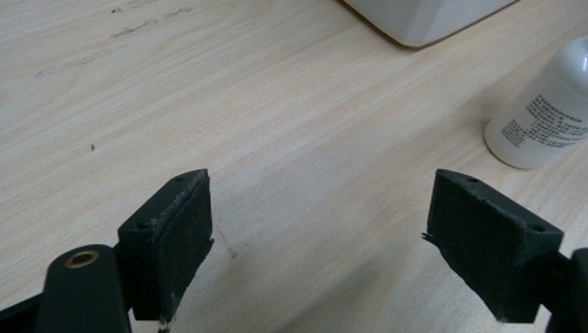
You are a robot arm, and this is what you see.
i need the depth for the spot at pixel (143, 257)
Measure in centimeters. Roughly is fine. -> 6 centimeters from the camera.
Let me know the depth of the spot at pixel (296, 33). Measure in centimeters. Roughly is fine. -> The depth is 19 centimeters.
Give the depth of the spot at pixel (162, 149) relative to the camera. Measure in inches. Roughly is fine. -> Its depth is about 6 inches.
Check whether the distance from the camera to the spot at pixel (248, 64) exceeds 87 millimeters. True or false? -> True
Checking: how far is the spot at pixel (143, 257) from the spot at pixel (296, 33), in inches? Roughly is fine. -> It's about 6 inches.
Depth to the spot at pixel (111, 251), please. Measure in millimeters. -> Roughly 63 millimeters from the viewpoint.
